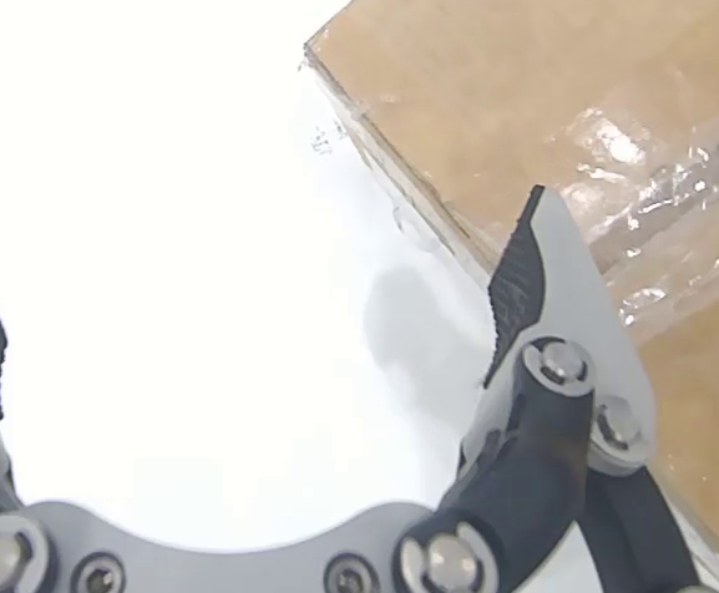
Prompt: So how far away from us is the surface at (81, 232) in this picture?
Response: Roughly 394 mm from the viewpoint.

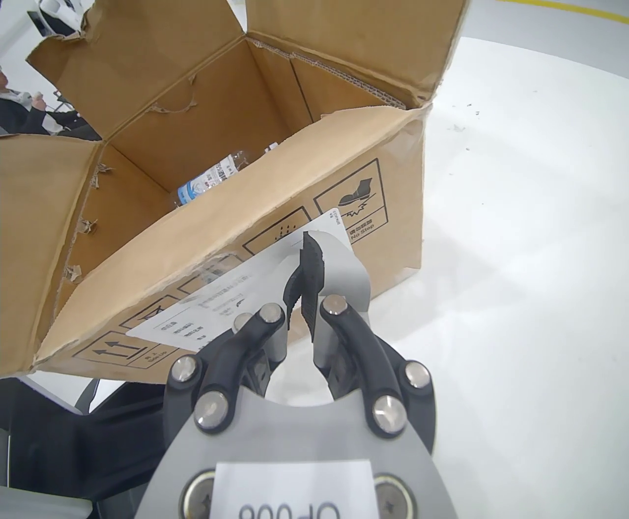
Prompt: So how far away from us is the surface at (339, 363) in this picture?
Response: Roughly 80 mm from the viewpoint.

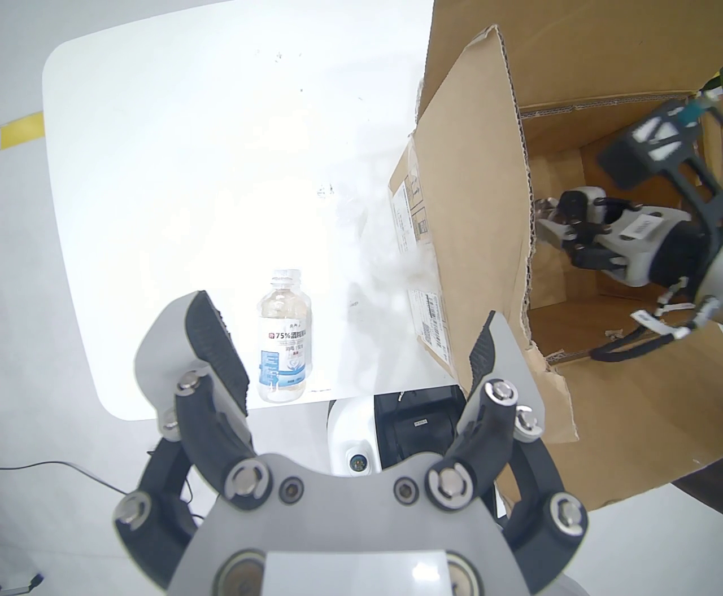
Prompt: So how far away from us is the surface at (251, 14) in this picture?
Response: Roughly 342 mm from the viewpoint.

